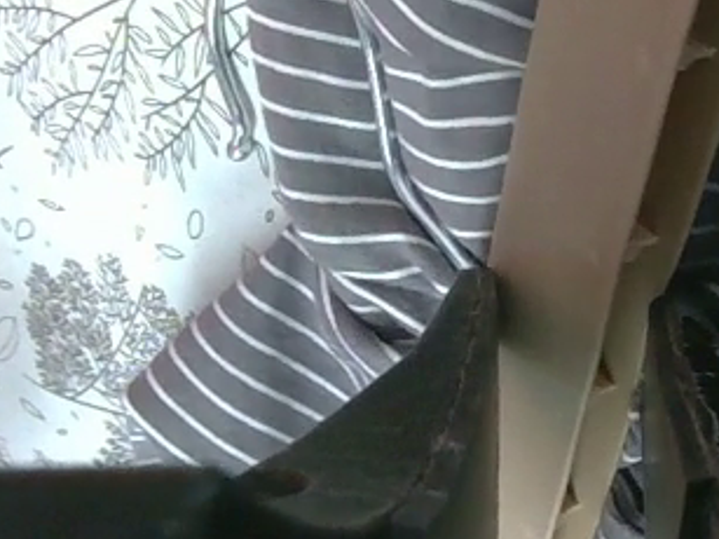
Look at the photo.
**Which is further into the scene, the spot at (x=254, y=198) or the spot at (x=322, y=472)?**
The spot at (x=254, y=198).

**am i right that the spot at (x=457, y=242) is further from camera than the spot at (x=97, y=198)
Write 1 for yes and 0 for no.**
0

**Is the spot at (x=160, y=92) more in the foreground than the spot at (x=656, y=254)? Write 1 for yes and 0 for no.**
0

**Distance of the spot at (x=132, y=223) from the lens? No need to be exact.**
23 cm.

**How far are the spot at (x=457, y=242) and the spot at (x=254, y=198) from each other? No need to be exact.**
6 cm.

